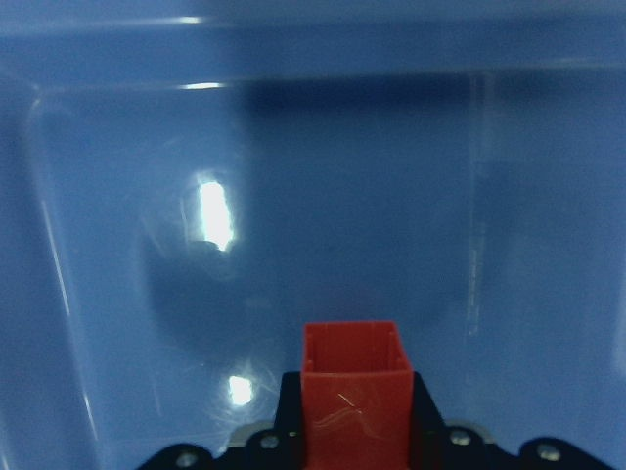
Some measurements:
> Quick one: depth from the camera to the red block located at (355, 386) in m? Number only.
0.132
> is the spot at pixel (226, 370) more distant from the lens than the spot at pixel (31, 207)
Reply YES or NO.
YES
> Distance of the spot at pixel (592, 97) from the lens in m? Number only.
0.168
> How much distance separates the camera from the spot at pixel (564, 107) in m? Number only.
0.168
